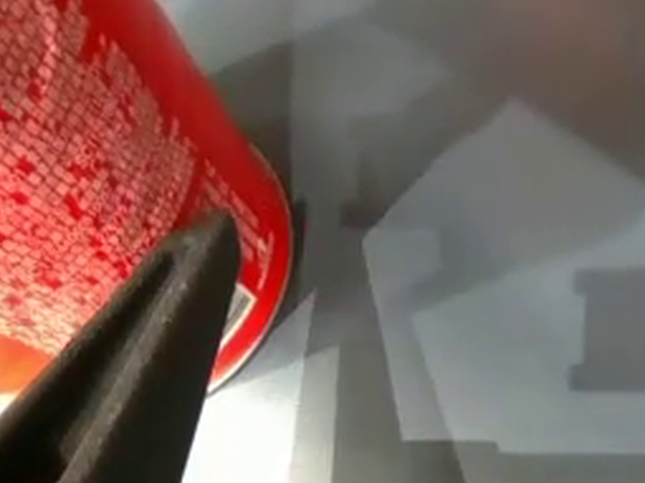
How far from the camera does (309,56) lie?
199 mm

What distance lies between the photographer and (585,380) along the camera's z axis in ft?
0.515

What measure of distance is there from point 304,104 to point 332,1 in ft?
0.095

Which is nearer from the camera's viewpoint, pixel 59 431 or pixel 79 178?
pixel 59 431

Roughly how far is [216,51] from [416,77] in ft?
0.158

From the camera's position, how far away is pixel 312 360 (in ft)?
0.563

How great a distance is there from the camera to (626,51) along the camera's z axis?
0.183 m

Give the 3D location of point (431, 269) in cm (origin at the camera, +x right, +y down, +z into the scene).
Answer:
(2.3, 0.6, 17.3)

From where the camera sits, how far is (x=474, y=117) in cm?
18.5

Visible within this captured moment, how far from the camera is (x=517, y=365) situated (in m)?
0.161

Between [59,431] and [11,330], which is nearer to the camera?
[59,431]

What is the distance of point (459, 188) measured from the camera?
7.03 inches

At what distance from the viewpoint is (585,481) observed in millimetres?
150

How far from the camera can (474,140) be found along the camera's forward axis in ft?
0.598

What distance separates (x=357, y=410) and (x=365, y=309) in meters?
0.021

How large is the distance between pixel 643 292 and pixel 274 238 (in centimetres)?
7.6

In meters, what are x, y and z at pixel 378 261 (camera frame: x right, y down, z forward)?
(0.012, 0.005, 0.176)

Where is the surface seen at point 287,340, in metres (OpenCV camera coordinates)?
(-0.006, 0.021, 0.175)

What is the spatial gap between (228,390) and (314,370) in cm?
1.8

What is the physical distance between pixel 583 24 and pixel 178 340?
133 millimetres
